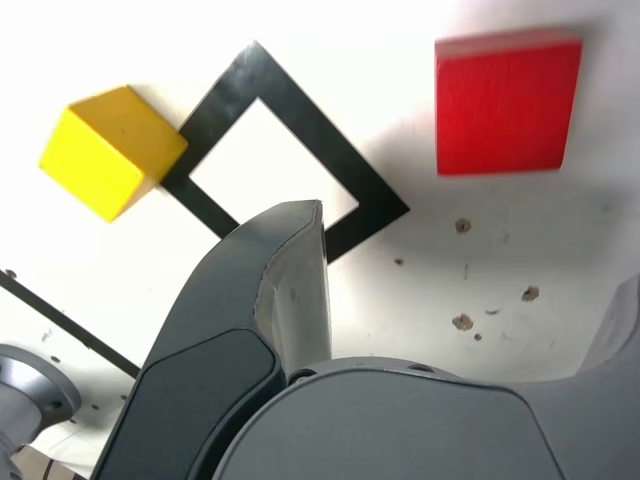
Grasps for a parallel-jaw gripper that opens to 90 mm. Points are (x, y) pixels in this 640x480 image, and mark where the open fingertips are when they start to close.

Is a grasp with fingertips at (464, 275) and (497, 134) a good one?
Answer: No

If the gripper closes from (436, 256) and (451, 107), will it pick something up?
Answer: No

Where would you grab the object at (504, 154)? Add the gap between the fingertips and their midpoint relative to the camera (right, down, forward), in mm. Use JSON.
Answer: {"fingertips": [[403, 106], [583, 87]], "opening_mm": 64, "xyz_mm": [66, -55, 149]}

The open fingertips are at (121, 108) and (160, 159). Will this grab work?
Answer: No

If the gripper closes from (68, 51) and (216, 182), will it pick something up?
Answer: Yes

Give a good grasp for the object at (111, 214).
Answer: [[69, 101], [171, 206]]

